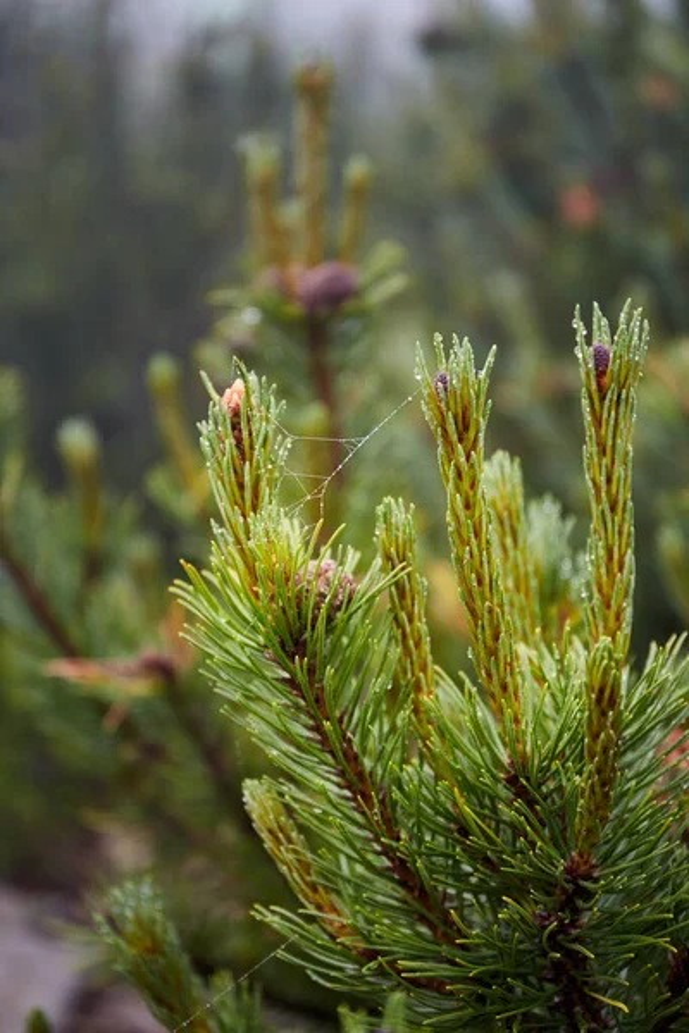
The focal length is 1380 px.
Q1. How long is the pine branch seen at 474,524 physically?
A1. 110 millimeters

Q2. How far into the scene is the pine branch seen at 474,524, counting from the camera?
A2. 361 millimeters

